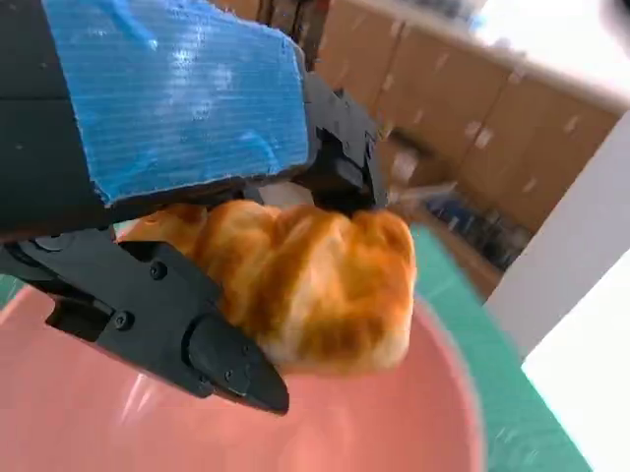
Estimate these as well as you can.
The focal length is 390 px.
checking depth order, point (x=457, y=91) or point (x=340, y=82) nearer the camera? point (x=457, y=91)
Am I right that point (x=537, y=173) is closer to the camera than point (x=438, y=176), or not? Yes or no? yes
If you measured straight from point (x=452, y=196) to point (x=537, y=173) with a ruler, what would you get? Roughly is fine. Spell it out. thirty-six centimetres
Work out how far point (x=483, y=18) is from point (x=438, y=176). Roughly is fine. Spell it out. seventy-five centimetres
In this picture, how far from the camera is point (x=483, y=18)? Roughly is fine. Spell it out. one hundred seventy-four centimetres
